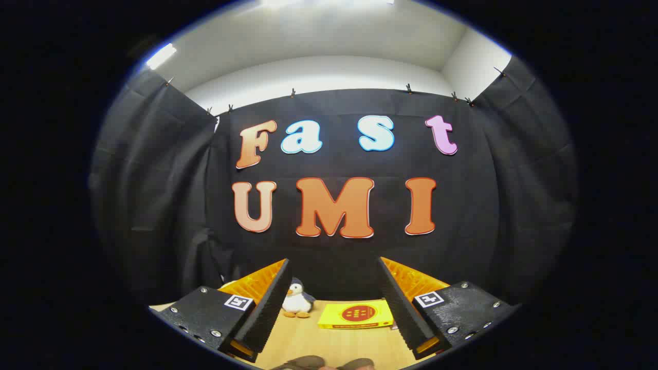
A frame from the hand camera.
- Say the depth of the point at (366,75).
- About 94.6 cm
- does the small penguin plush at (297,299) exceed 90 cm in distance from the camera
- No
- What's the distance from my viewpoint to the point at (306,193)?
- About 81.5 cm
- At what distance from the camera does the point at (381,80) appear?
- About 92.6 cm
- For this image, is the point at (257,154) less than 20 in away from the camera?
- No
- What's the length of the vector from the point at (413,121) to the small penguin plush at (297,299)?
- About 114.2 cm
